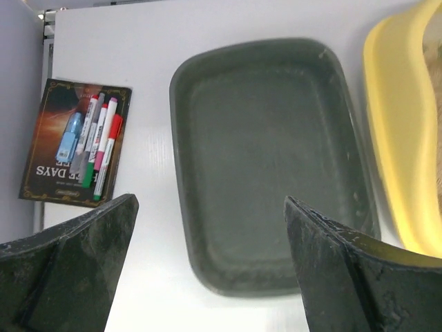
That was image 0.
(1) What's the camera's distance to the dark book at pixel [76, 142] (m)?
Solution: 0.443
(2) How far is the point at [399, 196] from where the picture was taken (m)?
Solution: 0.321
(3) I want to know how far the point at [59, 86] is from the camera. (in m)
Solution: 0.466
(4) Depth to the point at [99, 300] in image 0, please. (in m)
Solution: 0.087
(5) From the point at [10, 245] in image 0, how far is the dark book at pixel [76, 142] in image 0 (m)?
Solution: 0.413
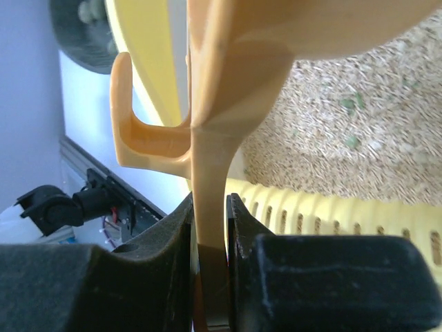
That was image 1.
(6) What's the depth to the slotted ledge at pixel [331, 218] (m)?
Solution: 0.172
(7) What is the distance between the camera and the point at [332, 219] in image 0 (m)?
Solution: 0.412
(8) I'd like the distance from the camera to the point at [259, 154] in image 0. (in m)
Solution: 0.436
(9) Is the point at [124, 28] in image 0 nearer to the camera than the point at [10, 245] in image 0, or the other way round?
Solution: point at [10, 245] in image 0
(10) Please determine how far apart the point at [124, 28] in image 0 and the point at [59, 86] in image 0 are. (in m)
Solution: 0.157
